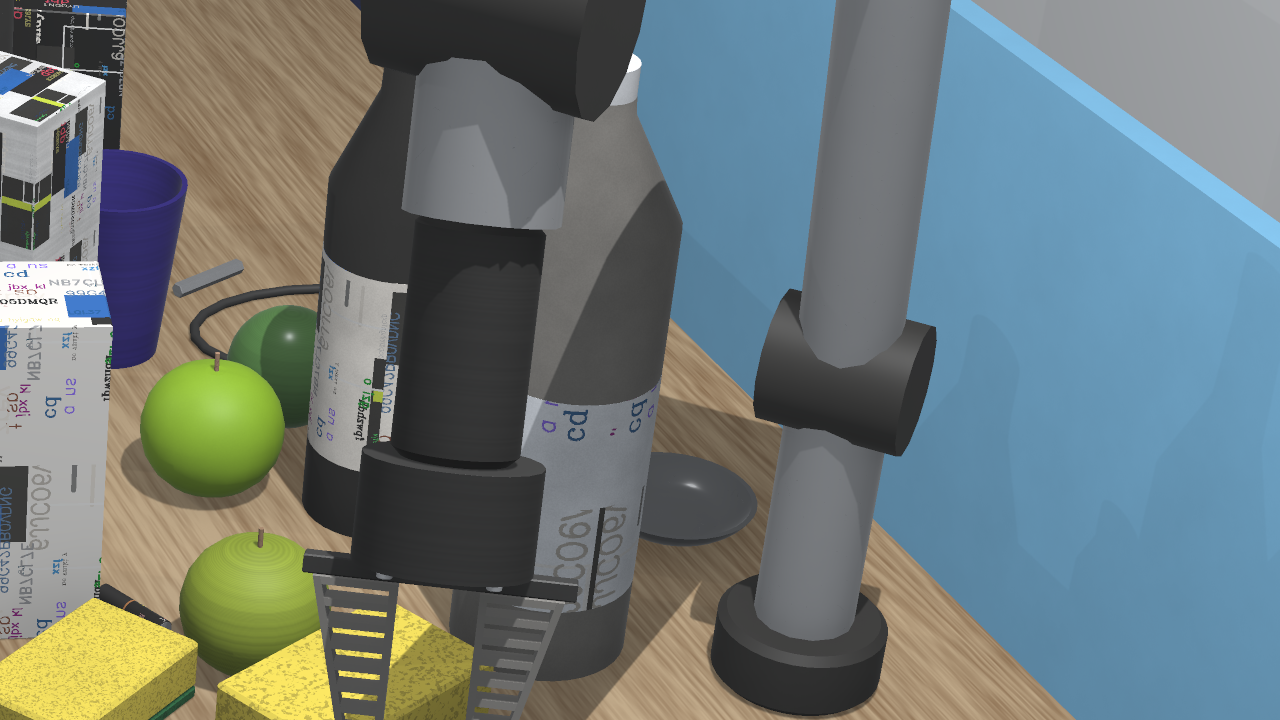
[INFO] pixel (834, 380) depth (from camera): 5 feet
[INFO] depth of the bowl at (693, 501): 6 feet
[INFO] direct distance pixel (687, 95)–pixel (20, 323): 3 feet
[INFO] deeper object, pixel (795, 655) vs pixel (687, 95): pixel (687, 95)
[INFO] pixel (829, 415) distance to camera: 5 feet
